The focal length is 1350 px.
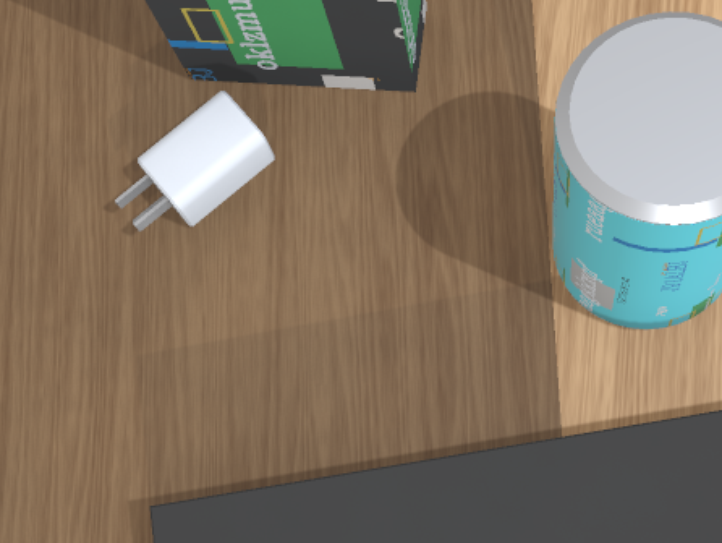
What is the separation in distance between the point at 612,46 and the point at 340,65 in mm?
147

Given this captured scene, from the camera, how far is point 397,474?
0.456 metres

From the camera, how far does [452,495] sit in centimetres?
45.1

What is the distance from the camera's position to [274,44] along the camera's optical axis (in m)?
0.508

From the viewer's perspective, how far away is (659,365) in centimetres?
49.0

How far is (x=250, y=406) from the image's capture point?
0.505m

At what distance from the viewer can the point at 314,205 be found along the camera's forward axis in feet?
1.724

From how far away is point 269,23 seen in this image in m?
0.492

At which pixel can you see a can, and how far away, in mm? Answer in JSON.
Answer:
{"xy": [662, 164], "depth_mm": 384}

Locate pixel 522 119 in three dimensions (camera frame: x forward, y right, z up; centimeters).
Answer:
(52.5, 6.2, 5.9)

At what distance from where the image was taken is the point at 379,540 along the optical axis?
45.0 centimetres

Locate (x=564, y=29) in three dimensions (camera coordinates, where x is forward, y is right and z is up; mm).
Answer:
(535, 79, 94)

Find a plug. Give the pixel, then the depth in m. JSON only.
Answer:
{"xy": [201, 162], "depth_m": 0.508}
